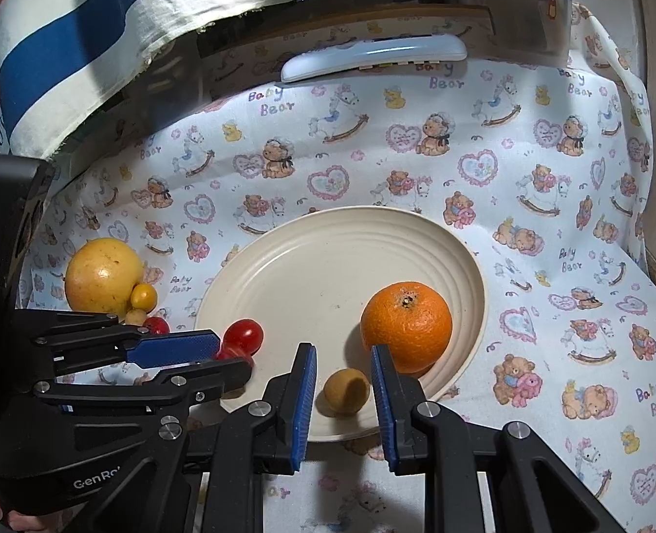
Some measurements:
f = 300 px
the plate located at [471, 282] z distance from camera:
17.9 cm
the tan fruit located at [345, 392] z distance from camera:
14.0 cm
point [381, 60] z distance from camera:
17.4 cm
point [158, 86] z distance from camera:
21.1 cm
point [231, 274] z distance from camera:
23.6 cm
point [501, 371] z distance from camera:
14.4 cm
